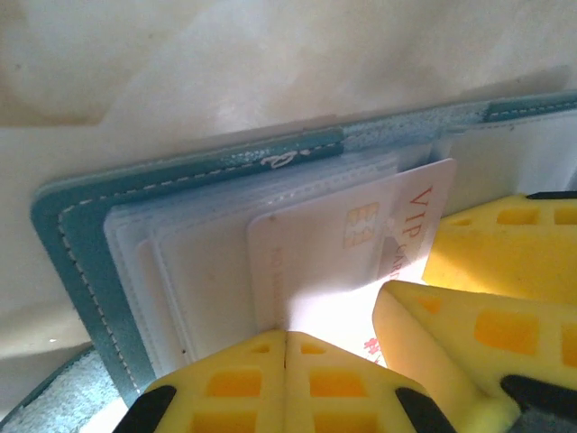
Input: Estimate how far from the lens the spot at [325, 134] is. [cm] Leave out the unit.
Output: 7.6
Input: How much distance separates the camera from the spot at [290, 177]? [cm] Leave out the unit.
Output: 7.4
Input: the spot at [508, 308] or the spot at [433, 178] nearer to camera
Output: spot at [508, 308]
Input: Range to the spot at [270, 245]? [cm] Leave out the unit.
Output: 7.8
Input: Pick the farther one: the spot at [461, 186] or the spot at [225, 66].
Output: spot at [461, 186]
Input: What is the direct line distance between the spot at [508, 308] and the spot at [433, 178]? [cm] Leave out the unit.
Output: 3.7
